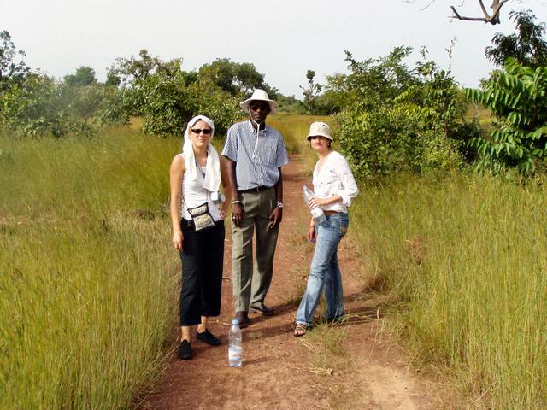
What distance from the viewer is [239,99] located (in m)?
16.3

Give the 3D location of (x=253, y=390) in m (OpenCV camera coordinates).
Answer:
(-0.14, 1.26, 3.89)

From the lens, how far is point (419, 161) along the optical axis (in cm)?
832

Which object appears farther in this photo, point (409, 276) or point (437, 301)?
point (409, 276)

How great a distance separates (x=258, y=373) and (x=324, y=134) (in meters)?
1.93

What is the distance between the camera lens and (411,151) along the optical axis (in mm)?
8656

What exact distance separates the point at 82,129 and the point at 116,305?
10804 mm

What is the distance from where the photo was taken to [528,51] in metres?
13.0

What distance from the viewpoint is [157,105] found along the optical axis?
44.2 ft

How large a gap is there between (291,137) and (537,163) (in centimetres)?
1767

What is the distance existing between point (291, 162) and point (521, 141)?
1352cm

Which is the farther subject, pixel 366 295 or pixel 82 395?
pixel 366 295

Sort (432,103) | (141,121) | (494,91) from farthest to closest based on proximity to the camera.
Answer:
1. (141,121)
2. (432,103)
3. (494,91)

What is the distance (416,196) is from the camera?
21.7 ft

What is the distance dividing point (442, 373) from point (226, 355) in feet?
5.39

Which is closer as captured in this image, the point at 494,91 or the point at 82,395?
the point at 82,395

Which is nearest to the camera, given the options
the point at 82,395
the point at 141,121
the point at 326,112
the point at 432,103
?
the point at 82,395

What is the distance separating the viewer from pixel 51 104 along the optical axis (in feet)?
45.2

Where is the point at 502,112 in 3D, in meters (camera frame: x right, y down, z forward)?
(2.90, -1.17, 7.28)

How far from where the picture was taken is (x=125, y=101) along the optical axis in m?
14.6

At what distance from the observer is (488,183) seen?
5.84m

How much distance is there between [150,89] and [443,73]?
7467 millimetres

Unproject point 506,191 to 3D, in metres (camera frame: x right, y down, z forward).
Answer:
(2.23, -0.13, 5.52)
